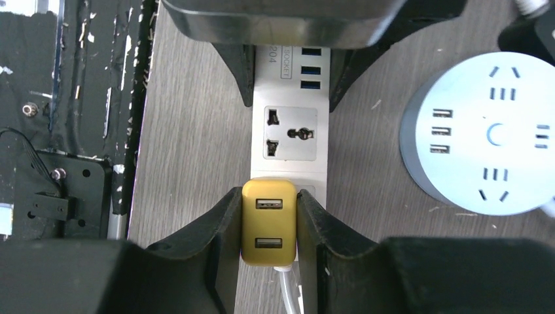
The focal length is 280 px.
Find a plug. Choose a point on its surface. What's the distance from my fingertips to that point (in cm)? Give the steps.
Where the fingertips would meet: at (268, 194), depth ≈ 14.9 cm
Plug: at (268, 235), depth ≈ 12.9 cm
Forward = object depth - fingertip depth = 12.9 - 14.9 = -2.0 cm
Right of the fingertips ≈ 0.1 cm
Down from the fingertips ≈ 1.6 cm
Distance = √(forward² + right² + down²) = √((-2.0)² + 0.1² + 1.6²) = 2.6 cm
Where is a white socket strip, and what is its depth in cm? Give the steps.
Position in the image: (292, 73)
Edge pixels: (252, 125), (328, 127)
Apparent span = √((328 - 252)² + (127 - 125)²) = 76 px
Real span ≈ 4.8 cm
Depth = focal length · real span / apparent span = 280 · 4.8 / 76 = 17.7 cm
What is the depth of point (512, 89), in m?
0.182
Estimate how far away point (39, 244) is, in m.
0.033
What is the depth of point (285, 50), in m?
0.179
